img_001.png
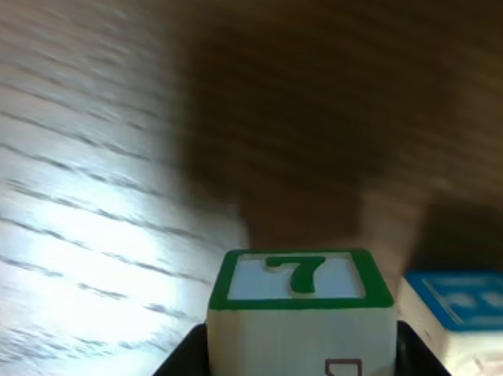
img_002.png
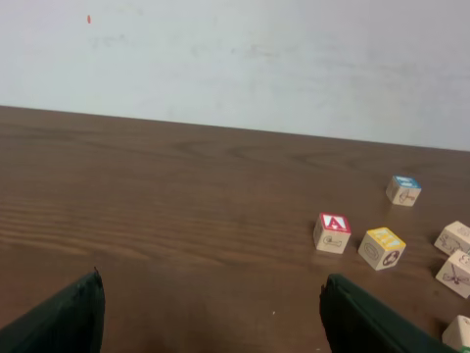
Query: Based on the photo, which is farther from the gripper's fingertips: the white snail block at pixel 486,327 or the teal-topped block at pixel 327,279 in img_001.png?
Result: the white snail block
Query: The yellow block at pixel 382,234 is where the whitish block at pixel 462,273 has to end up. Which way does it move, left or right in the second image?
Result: left
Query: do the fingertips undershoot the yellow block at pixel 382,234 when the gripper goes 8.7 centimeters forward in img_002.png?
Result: yes
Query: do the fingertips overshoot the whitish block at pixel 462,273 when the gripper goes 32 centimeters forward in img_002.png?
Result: yes
